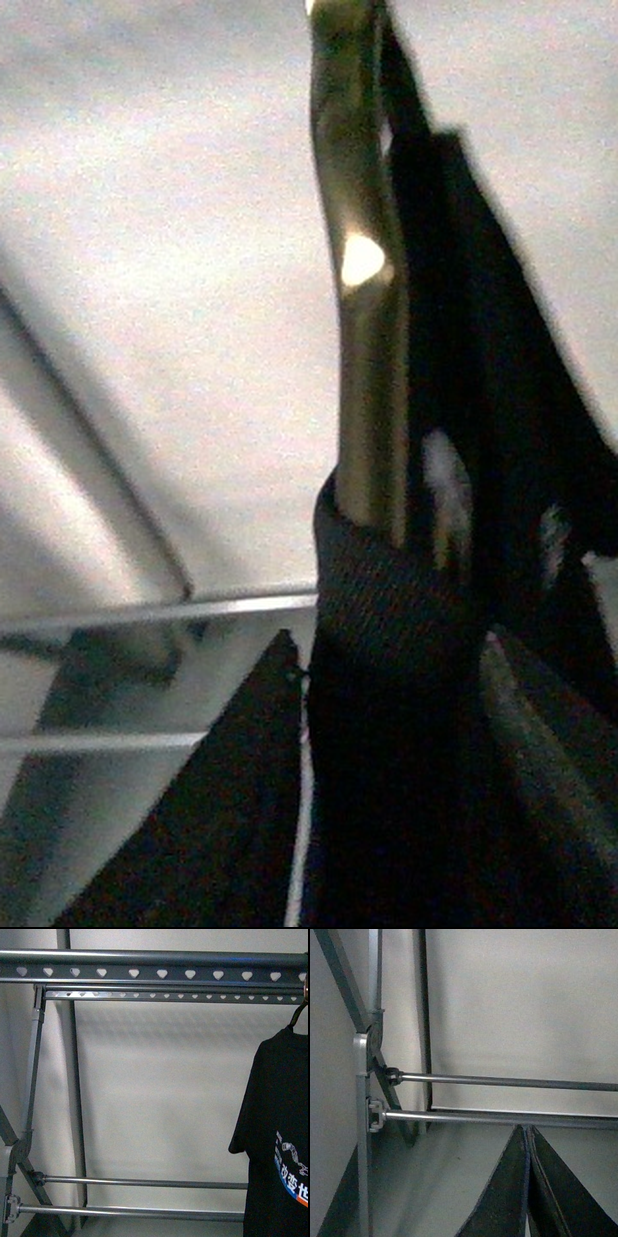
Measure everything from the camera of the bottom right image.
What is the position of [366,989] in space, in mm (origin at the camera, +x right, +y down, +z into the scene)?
(-243, -234, 863)

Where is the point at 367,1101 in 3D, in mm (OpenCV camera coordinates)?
(-239, 46, 871)

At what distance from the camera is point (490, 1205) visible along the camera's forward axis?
0.226 ft

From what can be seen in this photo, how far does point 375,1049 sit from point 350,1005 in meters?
0.160

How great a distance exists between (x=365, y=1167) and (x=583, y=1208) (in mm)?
860

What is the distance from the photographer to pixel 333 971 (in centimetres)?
66.2

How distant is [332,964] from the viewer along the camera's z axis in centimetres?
64.3

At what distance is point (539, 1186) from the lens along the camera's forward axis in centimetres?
7.8

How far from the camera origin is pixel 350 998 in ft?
2.377

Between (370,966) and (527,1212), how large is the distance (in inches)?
32.59

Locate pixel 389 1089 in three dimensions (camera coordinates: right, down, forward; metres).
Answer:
(-0.220, 0.019, 1.045)

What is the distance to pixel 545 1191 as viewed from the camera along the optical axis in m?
0.074

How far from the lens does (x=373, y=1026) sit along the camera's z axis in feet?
2.774

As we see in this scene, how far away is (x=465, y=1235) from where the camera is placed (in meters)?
0.063

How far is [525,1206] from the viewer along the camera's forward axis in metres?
0.070
